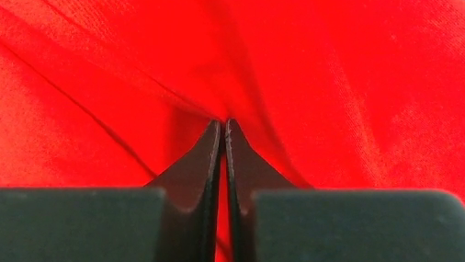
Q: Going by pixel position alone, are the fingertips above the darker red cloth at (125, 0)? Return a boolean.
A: False.
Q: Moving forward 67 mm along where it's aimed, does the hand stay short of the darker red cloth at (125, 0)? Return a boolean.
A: False
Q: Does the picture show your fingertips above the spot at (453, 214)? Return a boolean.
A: True.
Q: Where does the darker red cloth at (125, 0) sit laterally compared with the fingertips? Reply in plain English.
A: Compared with the fingertips, the darker red cloth at (125, 0) sits off to the side by 36 mm to the left.
